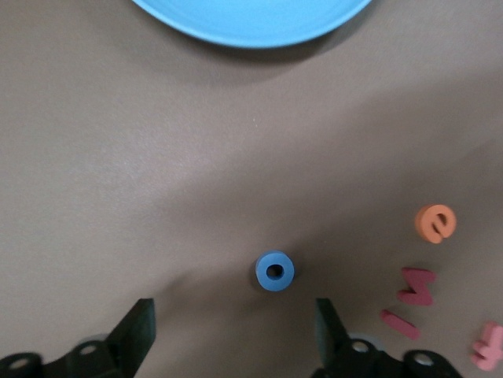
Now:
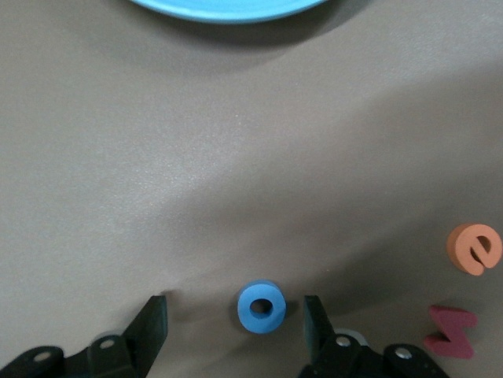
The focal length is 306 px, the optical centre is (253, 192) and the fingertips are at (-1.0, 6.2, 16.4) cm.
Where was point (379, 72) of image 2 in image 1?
[365, 85]
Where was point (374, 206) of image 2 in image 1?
[360, 191]
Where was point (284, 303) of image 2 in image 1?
[292, 267]
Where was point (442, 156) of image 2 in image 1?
[412, 151]
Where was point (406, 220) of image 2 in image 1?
[384, 201]
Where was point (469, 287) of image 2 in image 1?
[431, 252]
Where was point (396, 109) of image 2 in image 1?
[378, 114]
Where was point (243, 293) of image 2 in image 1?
[261, 261]
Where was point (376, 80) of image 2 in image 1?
[363, 91]
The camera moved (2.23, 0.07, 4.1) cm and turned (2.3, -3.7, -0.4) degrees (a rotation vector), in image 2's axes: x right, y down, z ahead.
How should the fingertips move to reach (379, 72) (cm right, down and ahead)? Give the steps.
Same point in image 1: (365, 85)
Lens distortion: small
With the camera's turn undone = (365, 85) rotated by (-2.3, 3.7, 0.4) degrees = (387, 97)
Disparity in y = 97 - 72 = 25 px
Pixels from centre = 97 - 192 = -95 px
Depth = (focal length × move down - pixels from centre × move ahead) / disparity = (306 × 0.07 - (-95) × 4.1) / 25 = (21.42 - (-389.5)) / 25 = 410.92 / 25 = 16.4 cm
Right of the camera = (x - centre x) × depth / focal length = (379 - 253) × 16.4 / 306 = 6.8 cm
Down from the camera = (y - centre y) × depth / focal length = (72 - 192) × 16.4 / 306 = -6.4 cm
From the fingertips = (right, down, depth) - fingertips = (6.8, -6.4, 16.4) - (-1.0, 6.2, 16.4) = (7.8, -12.6, 0.0) cm
Between the fingers? no
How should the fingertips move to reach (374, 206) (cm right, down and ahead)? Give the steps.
Same point in image 1: (360, 191)
Lens distortion: small, but the point shifts too little to triangulate reliably
Estimated depth ≈ 16.5 cm
Right of the camera = (x - centre x) × depth / focal length = (374 - 253) × 16.5 / 306 = 6.5 cm
Down from the camera = (y - centre y) × depth / focal length = (206 - 192) × 16.5 / 306 = 0.8 cm
From the fingertips = (right, down, depth) - fingertips = (6.5, 0.8, 16.5) - (-1.0, 6.2, 16.4) = (7.5, -5.4, 0.1) cm
Between the fingers? no
